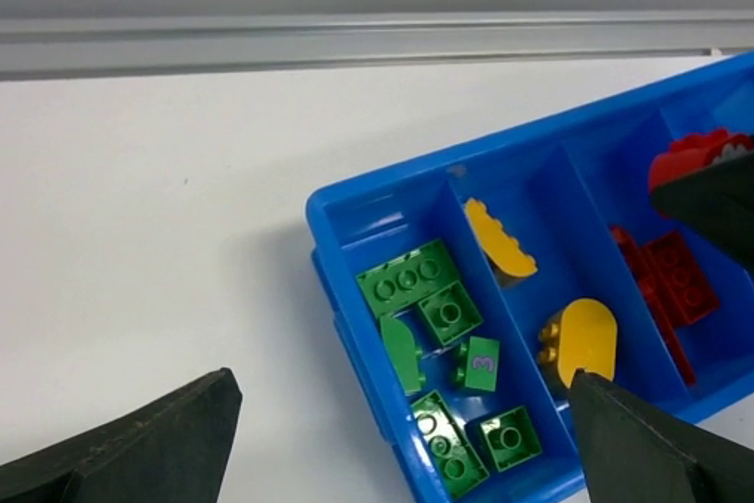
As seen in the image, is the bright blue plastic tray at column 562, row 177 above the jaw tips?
yes

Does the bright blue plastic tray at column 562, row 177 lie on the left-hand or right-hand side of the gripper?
right

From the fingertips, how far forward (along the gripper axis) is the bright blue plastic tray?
23.2 centimetres

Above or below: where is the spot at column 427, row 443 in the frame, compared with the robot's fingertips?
below

